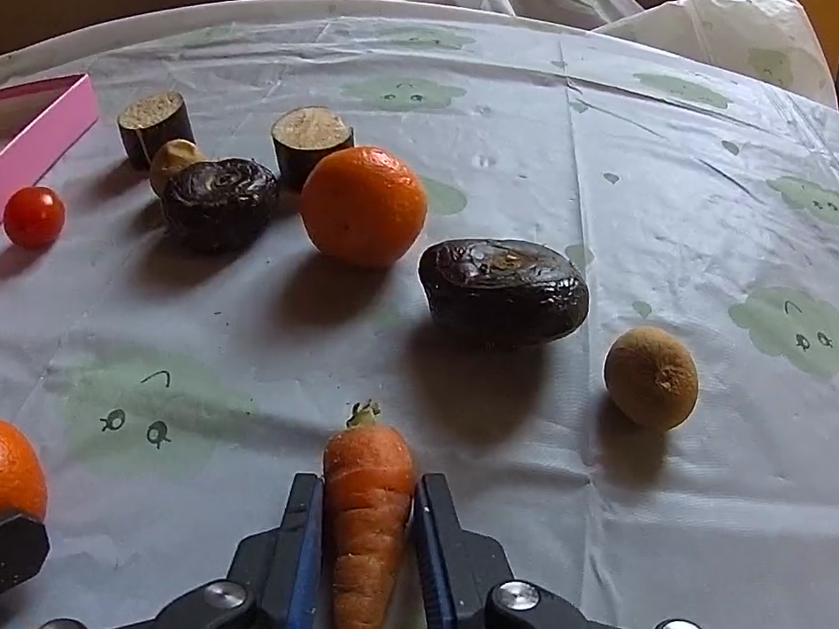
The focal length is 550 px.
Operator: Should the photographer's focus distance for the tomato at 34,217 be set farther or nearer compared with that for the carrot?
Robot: farther
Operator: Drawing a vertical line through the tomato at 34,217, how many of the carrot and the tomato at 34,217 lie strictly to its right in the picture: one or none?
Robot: one
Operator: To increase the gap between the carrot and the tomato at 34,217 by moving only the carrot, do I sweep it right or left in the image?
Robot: right
